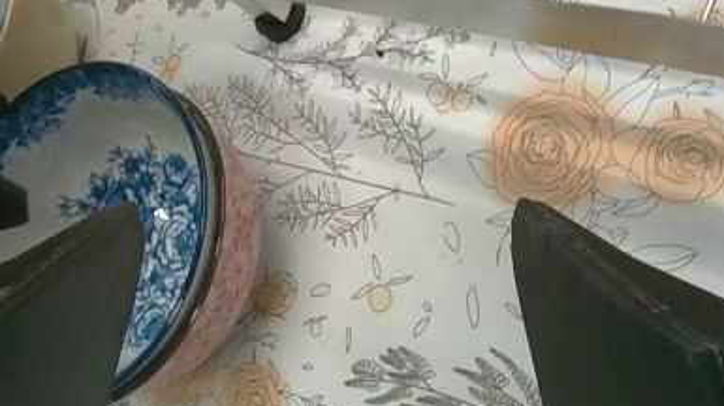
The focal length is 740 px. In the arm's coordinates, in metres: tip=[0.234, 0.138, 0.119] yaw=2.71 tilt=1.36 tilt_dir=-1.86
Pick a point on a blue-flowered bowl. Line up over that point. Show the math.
Blue-flowered bowl: at (94, 136)
Where the gripper would land: (517, 309)
Offset right in the picture ≈ -0.145 m
Offset up in the picture ≈ 0.075 m
Picture right, in the arm's axes = (cos(yaw), sin(yaw)) = (cos(2.71), sin(2.71)) = (-0.908, 0.418)
Picture up, in the arm's axes = (-sin(yaw), cos(yaw)) = (-0.418, -0.908)
Move = offset right × picture right + offset up × picture up = -0.145 × (-0.908, 0.418) + 0.075 × (-0.418, -0.908) = (0.100, -0.129) m
Goal = tip + move = (0.234, 0.138) + (0.100, -0.129) = (0.334, 0.009) m
Length of the move = √(0.100² + (-0.129)²) = 0.163 m
Already lined up (within 0.02 m)? 0.163 ≥ 0.02, so no
